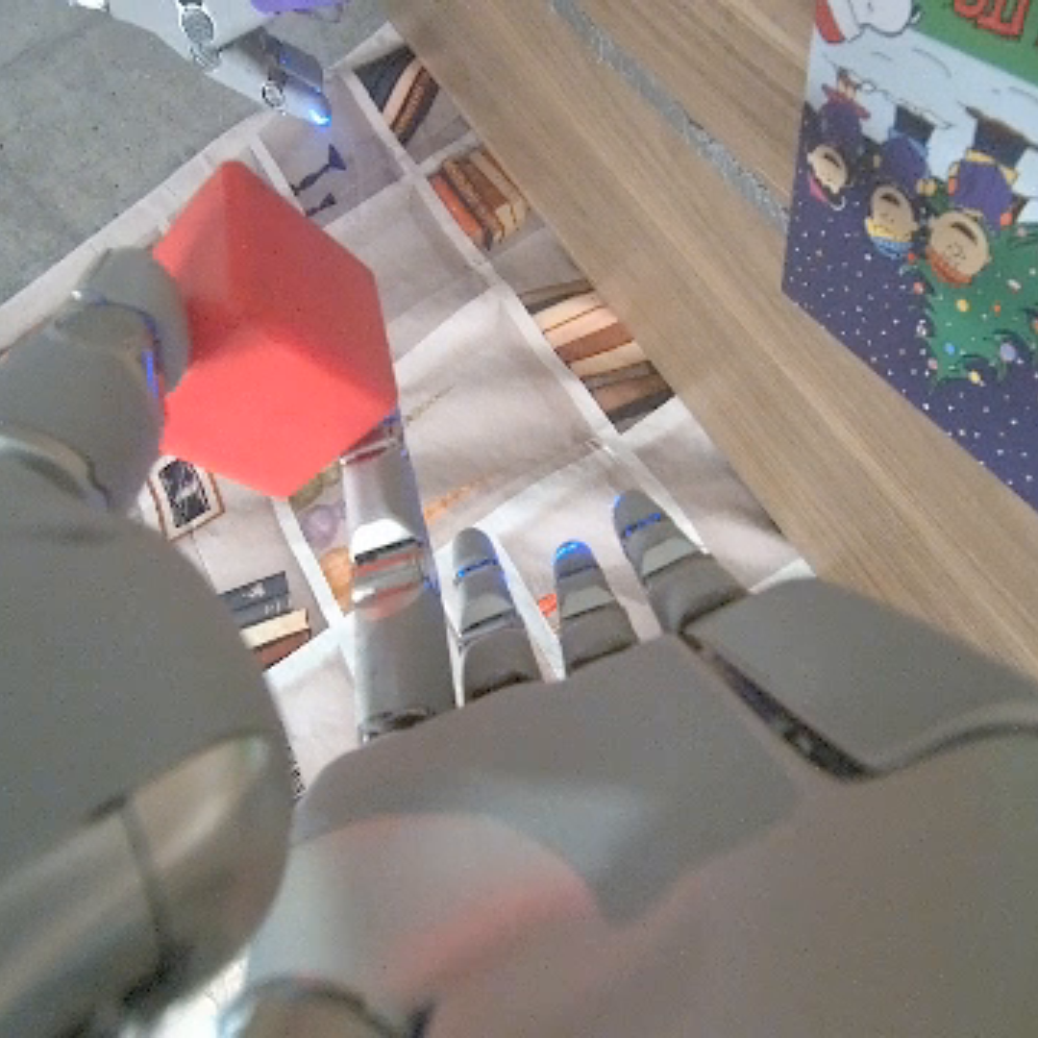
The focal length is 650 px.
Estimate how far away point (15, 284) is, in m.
0.886
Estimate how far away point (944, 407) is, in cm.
22.5
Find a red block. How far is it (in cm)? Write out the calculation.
Pixel: (284, 393)
Edges: (170, 451), (339, 247)
Size in pixels = √((339 − 170)² + (451 − 247)²) = 265 px
Real size ≈ 6.0 cm
Distance from the camera = focal length × real size ÷ size in pixels = 650 × 6.0 ÷ 265 = 14.7 cm
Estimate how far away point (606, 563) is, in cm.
57.4
